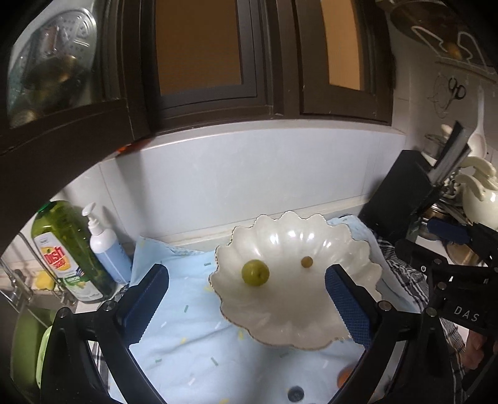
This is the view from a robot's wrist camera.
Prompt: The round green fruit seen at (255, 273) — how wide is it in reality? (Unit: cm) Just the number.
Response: 4.6

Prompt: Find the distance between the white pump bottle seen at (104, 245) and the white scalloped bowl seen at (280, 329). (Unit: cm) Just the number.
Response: 32.7

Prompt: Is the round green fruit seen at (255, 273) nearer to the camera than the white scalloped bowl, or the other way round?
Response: white scalloped bowl

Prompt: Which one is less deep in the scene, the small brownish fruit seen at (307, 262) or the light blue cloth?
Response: light blue cloth

